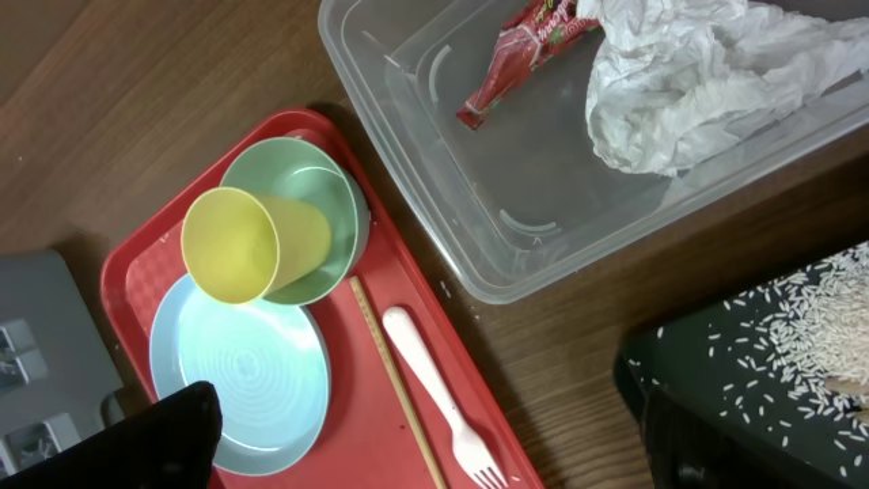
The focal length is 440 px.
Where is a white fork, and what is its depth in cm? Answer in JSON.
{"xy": [435, 394], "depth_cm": 33.1}
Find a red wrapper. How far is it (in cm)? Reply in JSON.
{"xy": [523, 49], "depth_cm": 28.0}
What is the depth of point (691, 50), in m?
0.249
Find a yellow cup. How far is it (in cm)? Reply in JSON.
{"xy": [245, 243], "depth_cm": 32.2}
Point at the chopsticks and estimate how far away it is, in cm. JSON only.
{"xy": [394, 374], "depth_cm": 34.2}
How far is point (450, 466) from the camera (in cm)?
33.9
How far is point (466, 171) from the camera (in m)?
0.314
